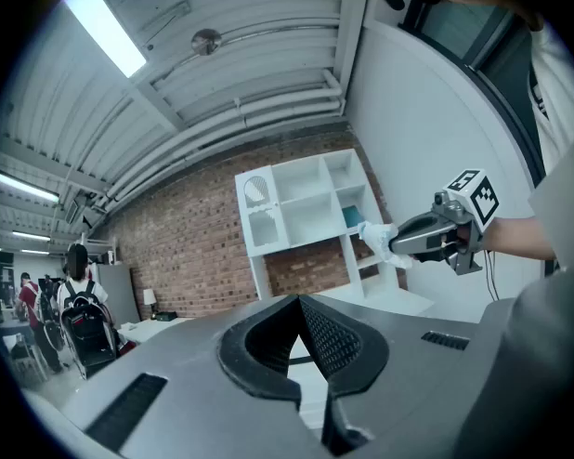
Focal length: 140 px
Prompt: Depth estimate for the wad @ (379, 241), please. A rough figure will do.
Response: about 0.21 m

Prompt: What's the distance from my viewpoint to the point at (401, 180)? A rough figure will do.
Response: about 0.94 m

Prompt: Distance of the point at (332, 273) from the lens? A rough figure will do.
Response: about 1.22 m

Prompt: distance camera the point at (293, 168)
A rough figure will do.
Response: about 1.12 m

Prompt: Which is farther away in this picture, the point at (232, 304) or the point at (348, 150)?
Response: the point at (232, 304)

